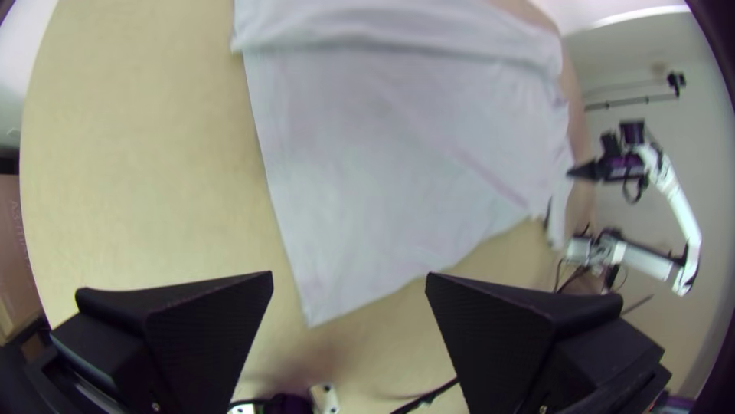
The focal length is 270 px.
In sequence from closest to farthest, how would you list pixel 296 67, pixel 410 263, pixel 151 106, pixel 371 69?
pixel 151 106 → pixel 296 67 → pixel 371 69 → pixel 410 263

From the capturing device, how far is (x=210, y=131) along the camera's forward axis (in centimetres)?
19.2

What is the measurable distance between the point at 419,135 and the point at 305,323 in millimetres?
225

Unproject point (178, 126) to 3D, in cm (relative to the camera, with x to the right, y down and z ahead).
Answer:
(-14.5, -7.1, 18.0)

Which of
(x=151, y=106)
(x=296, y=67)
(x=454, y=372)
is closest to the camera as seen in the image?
(x=151, y=106)

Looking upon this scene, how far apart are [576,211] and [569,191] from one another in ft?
0.277

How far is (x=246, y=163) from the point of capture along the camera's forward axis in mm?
207

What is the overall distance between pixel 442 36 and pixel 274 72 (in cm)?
23.4

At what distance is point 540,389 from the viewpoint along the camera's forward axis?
37 mm

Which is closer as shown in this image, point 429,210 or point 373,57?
point 373,57

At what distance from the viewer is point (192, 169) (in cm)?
18.8

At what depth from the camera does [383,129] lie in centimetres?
25.5

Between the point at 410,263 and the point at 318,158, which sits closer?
the point at 318,158

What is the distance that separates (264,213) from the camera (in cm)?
21.5

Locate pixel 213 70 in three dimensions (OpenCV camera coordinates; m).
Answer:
(-0.121, -0.124, 0.188)

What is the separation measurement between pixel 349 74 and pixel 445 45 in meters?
0.160

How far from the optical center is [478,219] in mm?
317

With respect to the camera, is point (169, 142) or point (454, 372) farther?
point (454, 372)

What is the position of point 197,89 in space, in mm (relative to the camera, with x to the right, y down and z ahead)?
(-132, -105, 184)

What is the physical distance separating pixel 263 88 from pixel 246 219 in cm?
11.6

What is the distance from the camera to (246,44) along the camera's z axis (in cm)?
19.7

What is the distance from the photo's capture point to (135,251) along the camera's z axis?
16.9 cm

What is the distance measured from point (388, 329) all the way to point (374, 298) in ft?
0.148
